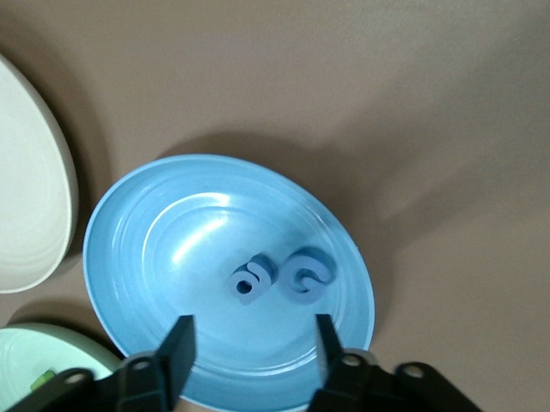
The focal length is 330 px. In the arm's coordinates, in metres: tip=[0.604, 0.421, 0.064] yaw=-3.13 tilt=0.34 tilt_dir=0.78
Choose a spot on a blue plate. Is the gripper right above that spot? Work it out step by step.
Blue plate: pixel (184, 222)
Where the gripper would land: (282, 266)
Gap right in the picture ≈ -0.069 m
Gap up in the picture ≈ 0.024 m
Picture right, in the arm's axes = (cos(yaw), sin(yaw)) = (cos(-3.13), sin(-3.13)) = (-1.000, -0.012)
Picture up, in the arm's axes = (-sin(yaw), cos(yaw)) = (0.012, -1.000)
Move = gap right × picture right + gap up × picture up = -0.069 × (-1.000, -0.012) + 0.024 × (0.012, -1.000) = (0.069, -0.023) m
New position = tip + move = (0.604, 0.421) + (0.069, -0.023) = (0.673, 0.398) m
Length of the move = √(0.069² + (-0.023)²) = 0.073 m
Lined up (within 0.02 m)? 0.073 ≥ 0.02, so no
